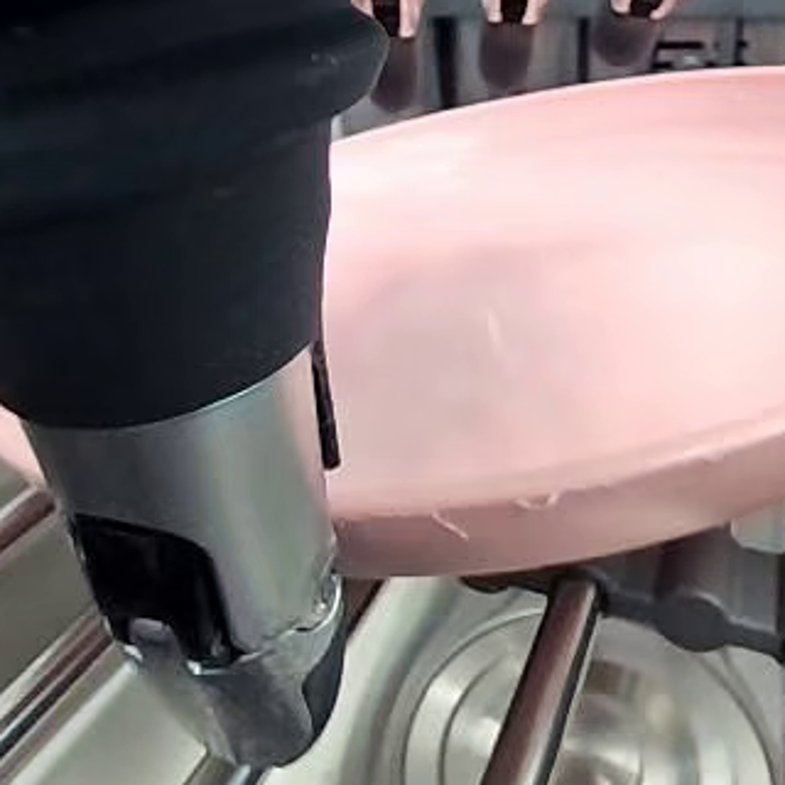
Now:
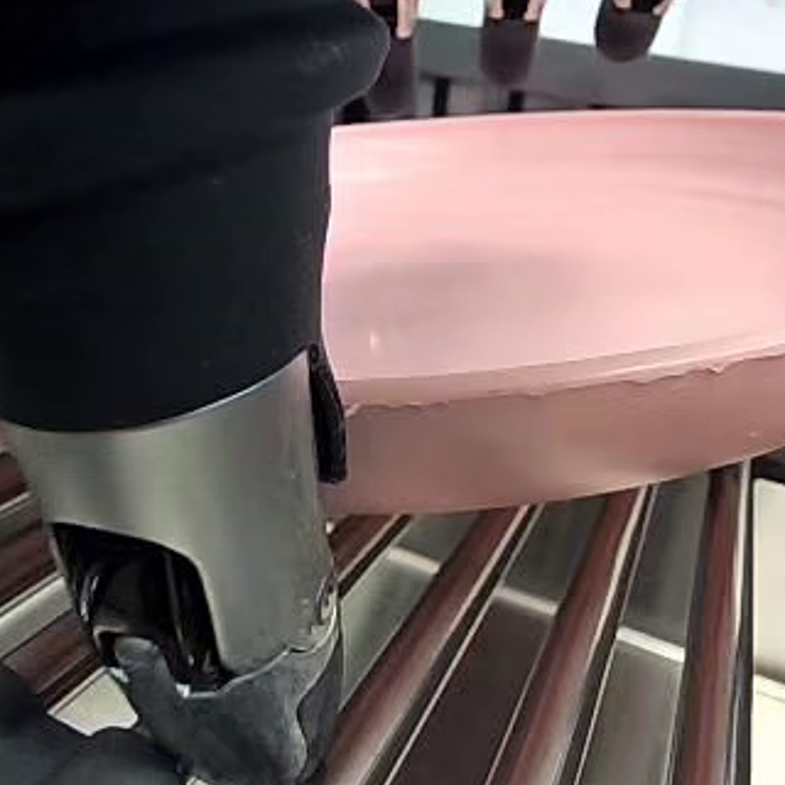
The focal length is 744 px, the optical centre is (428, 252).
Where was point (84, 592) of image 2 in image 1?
on the gripper
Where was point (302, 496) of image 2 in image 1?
on the gripper
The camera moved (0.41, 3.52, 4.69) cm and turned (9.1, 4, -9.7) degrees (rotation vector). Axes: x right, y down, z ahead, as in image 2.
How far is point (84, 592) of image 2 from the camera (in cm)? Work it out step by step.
Same point in image 1: it moves with the camera, so can't triangulate
Depth by eye ≈ 6.4 cm
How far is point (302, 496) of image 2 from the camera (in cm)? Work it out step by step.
Same point in image 1: it moves with the camera, so can't triangulate
Depth by eye ≈ 6.6 cm
